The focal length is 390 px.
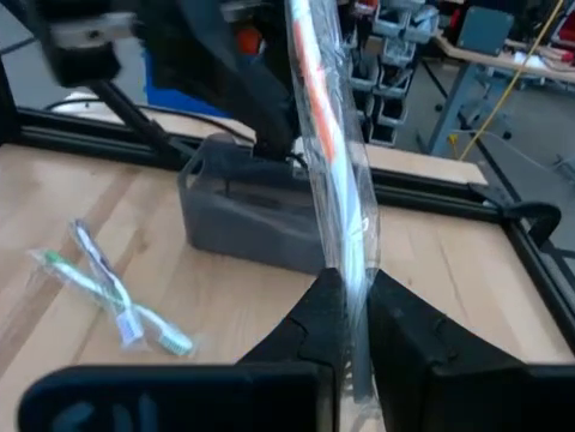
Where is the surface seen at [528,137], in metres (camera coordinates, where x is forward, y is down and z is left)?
(3.263, -0.695, -2.136)

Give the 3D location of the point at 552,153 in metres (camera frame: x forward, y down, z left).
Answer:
(3.058, -0.525, -2.213)

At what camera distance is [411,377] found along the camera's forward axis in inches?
2.47

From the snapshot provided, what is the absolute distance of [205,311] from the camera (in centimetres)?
38.0

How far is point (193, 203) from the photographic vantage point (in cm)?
40.2

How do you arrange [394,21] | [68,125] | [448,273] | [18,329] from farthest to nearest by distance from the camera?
[394,21], [68,125], [448,273], [18,329]

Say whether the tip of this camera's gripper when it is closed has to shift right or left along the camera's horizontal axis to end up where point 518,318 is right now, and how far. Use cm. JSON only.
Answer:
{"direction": "right", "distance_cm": 25.1}

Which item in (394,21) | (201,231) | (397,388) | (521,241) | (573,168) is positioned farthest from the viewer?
(573,168)

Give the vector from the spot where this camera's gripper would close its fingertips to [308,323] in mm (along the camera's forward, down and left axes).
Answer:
(-38, 1, 14)

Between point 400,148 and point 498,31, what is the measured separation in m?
0.91

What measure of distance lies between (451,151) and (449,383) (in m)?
2.98

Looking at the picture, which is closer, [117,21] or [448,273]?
[117,21]

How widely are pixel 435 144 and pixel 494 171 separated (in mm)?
483

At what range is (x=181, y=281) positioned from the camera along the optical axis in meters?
0.41

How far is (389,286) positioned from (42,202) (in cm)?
48.9

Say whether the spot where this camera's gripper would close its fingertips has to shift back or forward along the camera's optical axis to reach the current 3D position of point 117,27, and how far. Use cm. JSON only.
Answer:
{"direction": "forward", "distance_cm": 7.3}

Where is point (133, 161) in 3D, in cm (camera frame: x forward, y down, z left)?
(54.7, -7.5, 21.2)

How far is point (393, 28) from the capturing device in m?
1.83

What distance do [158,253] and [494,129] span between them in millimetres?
3516

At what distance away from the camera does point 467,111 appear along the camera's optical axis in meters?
3.14

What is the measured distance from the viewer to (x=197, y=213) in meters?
0.41

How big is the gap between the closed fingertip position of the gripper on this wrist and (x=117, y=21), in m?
0.16

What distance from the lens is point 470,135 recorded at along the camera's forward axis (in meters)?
2.96

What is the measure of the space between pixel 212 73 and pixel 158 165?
15.37 inches

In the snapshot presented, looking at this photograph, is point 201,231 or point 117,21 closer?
point 117,21

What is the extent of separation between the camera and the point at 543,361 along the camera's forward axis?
1.266 ft

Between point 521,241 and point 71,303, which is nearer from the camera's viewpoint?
point 71,303
